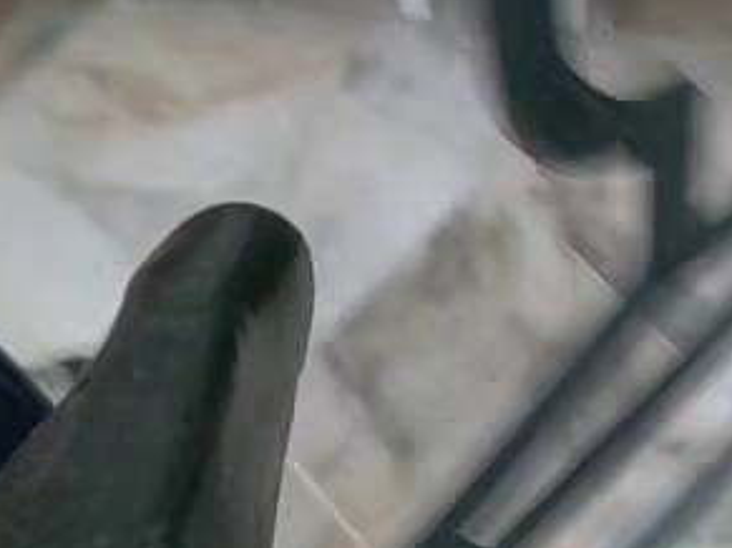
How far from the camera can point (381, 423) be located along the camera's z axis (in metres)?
0.913

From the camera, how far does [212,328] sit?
79 millimetres

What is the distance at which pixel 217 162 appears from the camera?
109.5 cm

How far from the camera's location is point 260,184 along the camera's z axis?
106.9cm

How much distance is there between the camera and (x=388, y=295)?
0.978 metres

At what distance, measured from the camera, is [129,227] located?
3.498 feet

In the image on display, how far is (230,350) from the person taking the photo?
0.076m

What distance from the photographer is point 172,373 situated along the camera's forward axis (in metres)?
0.073
